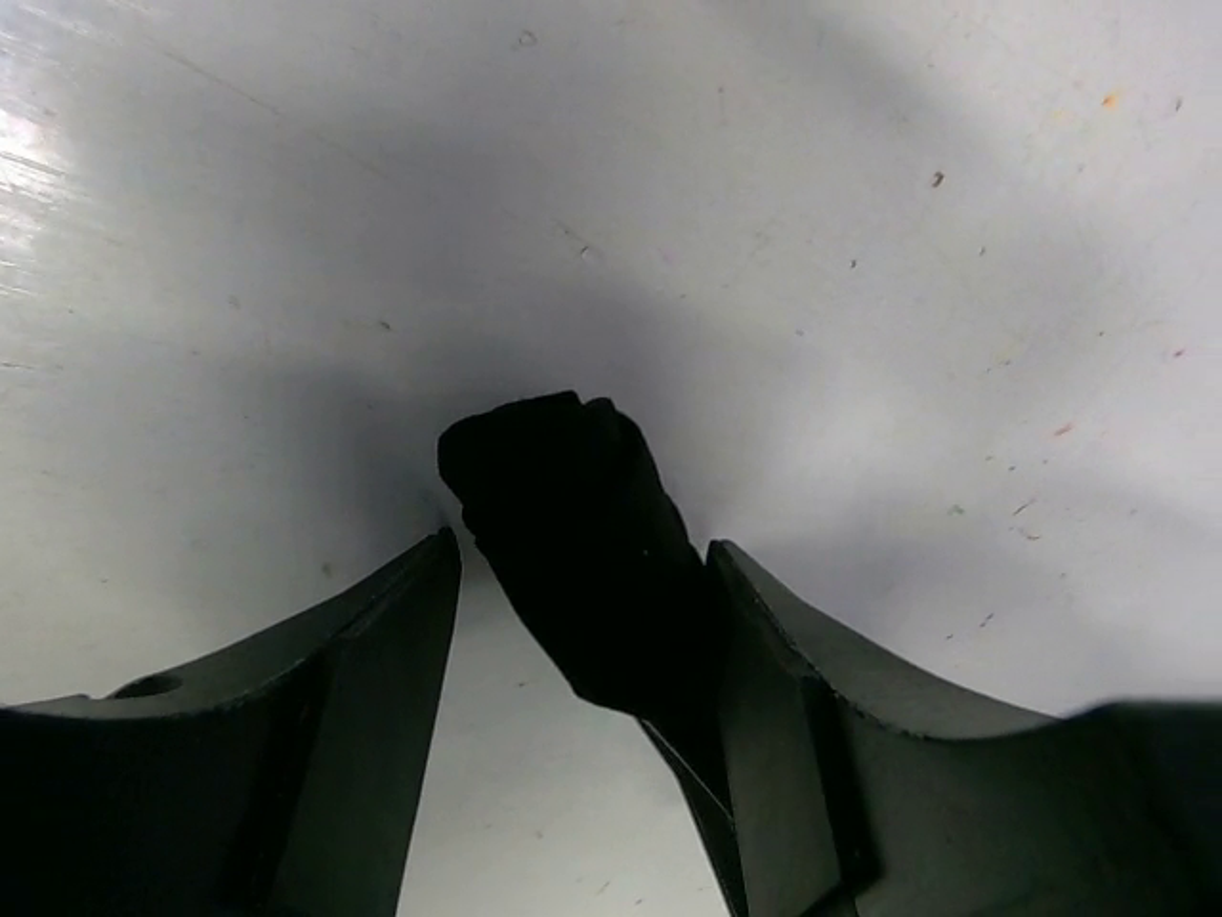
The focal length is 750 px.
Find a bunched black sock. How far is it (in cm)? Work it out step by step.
Pixel: (569, 516)
Edges: (527, 629), (691, 547)
Span in the image = √((691 - 527)² + (629 - 547)²) = 183 px
Real span ≈ 3.8 cm
Distance from the camera = focal length × real span / span in the image = 750 × 3.8 / 183 = 15.6 cm
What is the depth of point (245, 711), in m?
0.064
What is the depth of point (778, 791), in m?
0.087
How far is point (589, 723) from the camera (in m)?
0.203
